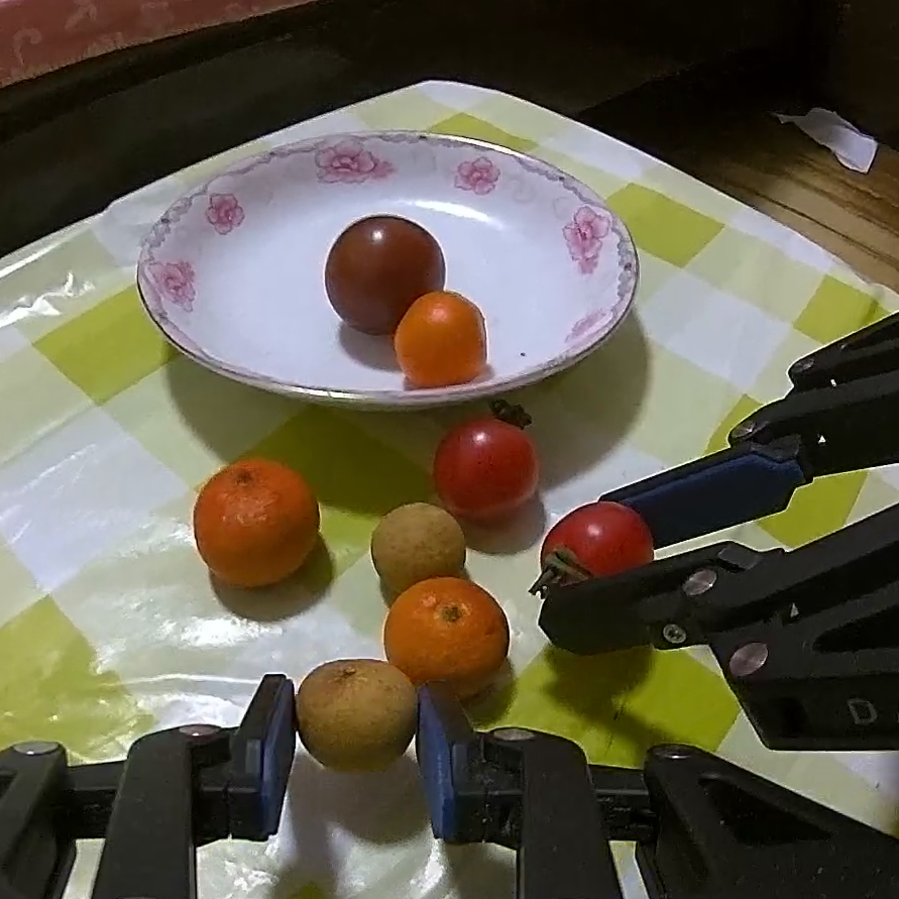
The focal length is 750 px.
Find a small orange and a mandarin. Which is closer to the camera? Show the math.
Small orange: pixel (441, 338), depth ≈ 22.4 cm
Mandarin: pixel (256, 523), depth ≈ 19.0 cm
Comparison: 19.0 < 22.4
Closer: mandarin
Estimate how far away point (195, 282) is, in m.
0.27
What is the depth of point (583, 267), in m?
0.27
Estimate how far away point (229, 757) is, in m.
0.11
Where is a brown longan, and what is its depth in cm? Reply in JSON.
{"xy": [355, 714], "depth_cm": 14.2}
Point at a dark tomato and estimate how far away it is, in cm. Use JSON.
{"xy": [385, 272], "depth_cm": 23.7}
